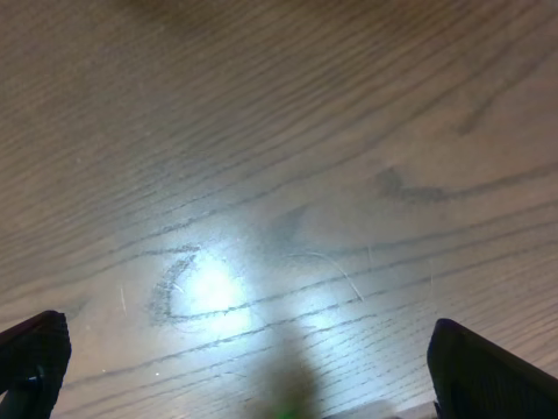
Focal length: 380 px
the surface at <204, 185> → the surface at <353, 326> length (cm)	14.1
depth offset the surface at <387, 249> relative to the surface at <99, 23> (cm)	5.5
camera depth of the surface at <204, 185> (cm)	22.6
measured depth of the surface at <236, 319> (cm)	25.7
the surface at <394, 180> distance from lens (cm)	23.4
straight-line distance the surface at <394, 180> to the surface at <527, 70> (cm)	9.1
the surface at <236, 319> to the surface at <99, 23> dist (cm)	19.8
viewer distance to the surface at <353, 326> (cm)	26.5
